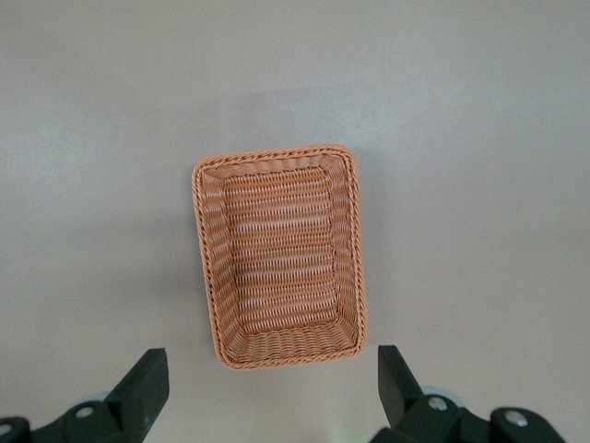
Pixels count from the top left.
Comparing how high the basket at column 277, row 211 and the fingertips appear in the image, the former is higher.
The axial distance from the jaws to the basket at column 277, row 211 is 17.2 in.
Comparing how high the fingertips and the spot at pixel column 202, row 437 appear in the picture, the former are higher.
